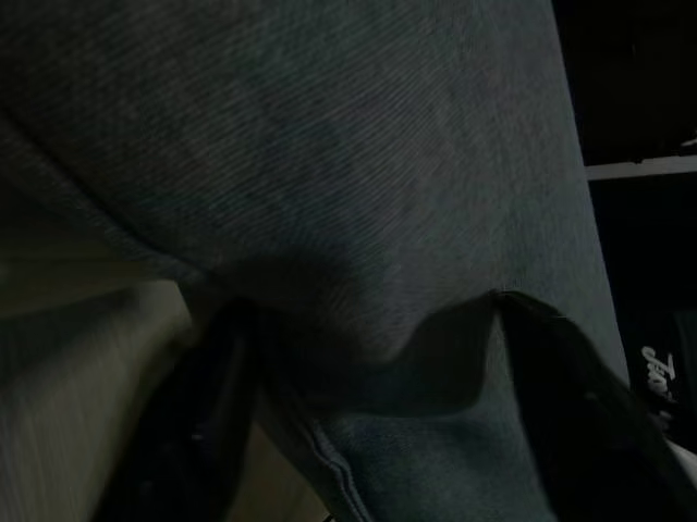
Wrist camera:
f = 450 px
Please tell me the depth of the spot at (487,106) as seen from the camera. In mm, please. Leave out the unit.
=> 89
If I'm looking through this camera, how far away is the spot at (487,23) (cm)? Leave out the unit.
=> 8.1
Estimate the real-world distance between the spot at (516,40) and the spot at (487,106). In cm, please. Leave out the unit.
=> 1.6
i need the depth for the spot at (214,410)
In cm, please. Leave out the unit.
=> 7.4
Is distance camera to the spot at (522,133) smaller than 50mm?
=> no
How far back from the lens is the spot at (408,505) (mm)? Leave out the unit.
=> 117
